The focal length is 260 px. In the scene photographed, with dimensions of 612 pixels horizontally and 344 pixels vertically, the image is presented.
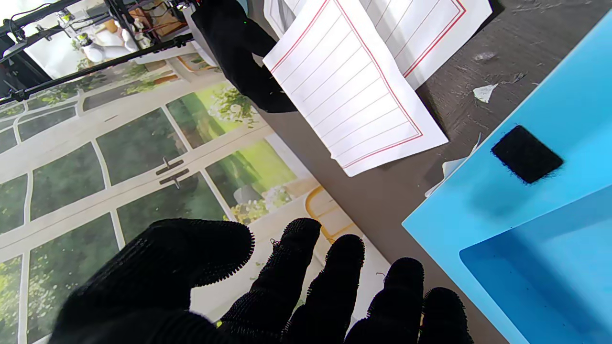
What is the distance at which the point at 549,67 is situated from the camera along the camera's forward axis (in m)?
0.145

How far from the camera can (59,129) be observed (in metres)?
0.741

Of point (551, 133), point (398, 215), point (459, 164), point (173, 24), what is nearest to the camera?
point (551, 133)

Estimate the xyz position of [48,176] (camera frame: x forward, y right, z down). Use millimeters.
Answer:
(639, -620, -17)

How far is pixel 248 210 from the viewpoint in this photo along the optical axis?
555 millimetres

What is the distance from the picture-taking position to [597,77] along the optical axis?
9.3 centimetres

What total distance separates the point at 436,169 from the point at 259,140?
0.493 meters

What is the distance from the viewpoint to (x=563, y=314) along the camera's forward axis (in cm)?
22.5

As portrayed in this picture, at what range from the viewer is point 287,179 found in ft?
1.994

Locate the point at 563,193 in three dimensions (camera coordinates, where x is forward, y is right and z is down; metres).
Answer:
(0.119, 0.122, 0.005)

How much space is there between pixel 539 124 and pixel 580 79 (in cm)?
2.3

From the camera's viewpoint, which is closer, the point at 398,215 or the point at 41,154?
the point at 398,215

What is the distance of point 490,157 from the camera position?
143 millimetres

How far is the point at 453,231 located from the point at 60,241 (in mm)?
691

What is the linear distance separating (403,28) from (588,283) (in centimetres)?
24.2

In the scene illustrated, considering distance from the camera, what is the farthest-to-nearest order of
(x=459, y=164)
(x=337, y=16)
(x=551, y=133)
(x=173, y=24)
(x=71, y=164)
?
(x=173, y=24), (x=71, y=164), (x=337, y=16), (x=459, y=164), (x=551, y=133)

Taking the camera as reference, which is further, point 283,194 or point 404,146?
point 283,194

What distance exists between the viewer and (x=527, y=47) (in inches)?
5.85

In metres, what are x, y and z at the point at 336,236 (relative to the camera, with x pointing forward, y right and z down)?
(0.538, 0.078, 0.110)

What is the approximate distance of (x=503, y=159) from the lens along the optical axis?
136 millimetres

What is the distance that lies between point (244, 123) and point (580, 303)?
69.2 centimetres

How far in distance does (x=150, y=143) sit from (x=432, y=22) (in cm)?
70.3

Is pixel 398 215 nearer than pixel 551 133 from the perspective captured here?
No
